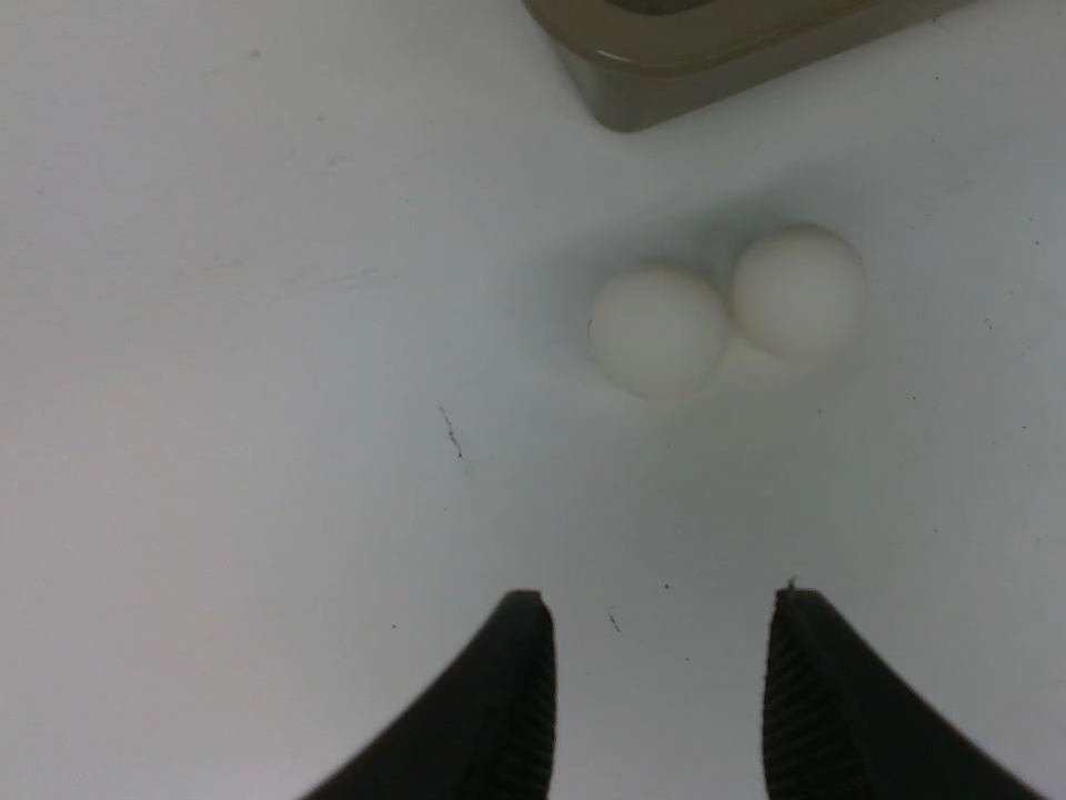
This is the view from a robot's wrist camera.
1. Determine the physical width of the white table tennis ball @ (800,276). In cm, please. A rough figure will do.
The white table tennis ball @ (800,276): about 4 centimetres.
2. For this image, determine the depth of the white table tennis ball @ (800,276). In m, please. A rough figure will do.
Approximately 0.29 metres.
